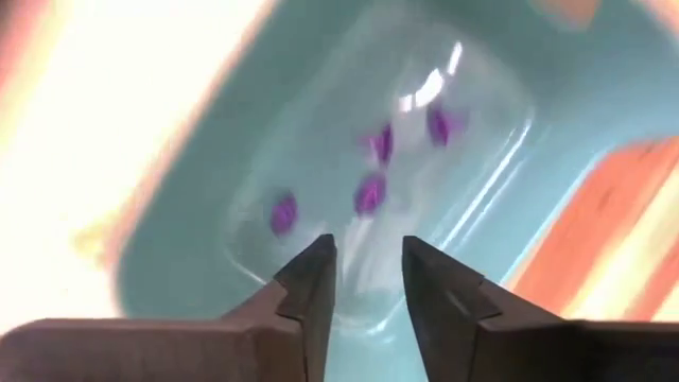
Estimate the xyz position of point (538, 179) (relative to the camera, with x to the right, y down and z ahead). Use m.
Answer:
(0.110, -0.008, 0.191)

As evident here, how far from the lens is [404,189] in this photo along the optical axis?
190mm

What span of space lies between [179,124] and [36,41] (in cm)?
8.2

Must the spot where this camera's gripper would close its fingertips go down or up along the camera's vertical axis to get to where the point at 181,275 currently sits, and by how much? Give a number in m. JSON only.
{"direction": "down", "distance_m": 0.027}

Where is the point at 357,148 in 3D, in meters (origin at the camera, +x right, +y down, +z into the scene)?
(0.008, -0.025, 0.186)

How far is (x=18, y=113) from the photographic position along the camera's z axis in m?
0.180

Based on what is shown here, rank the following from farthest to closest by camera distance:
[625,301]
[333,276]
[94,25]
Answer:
[625,301], [94,25], [333,276]

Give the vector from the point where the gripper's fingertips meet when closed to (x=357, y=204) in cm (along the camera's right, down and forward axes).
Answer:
(-0.2, -1.3, 8.0)

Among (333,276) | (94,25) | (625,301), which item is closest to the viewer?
(333,276)

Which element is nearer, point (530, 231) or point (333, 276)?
point (333, 276)

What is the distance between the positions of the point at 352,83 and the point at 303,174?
0.180ft

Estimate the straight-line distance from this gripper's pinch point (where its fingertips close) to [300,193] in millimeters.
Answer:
87

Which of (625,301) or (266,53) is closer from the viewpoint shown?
(266,53)

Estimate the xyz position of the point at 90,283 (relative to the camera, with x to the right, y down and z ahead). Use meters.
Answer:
(-0.143, 0.051, 0.194)

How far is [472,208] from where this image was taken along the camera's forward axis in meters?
0.193

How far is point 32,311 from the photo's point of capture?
0.194 m

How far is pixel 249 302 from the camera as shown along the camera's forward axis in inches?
2.53

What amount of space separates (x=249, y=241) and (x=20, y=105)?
5.49 inches

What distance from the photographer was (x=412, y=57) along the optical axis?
180mm

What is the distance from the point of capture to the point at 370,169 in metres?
0.188

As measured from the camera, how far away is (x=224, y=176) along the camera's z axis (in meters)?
0.187

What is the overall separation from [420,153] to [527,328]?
0.148 metres

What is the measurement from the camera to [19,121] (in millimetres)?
180

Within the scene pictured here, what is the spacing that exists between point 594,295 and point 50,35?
33.6 centimetres

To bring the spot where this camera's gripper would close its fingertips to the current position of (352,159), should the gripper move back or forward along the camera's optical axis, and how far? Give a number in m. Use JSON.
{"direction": "forward", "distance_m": 0.077}

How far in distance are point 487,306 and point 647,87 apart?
7.73 inches
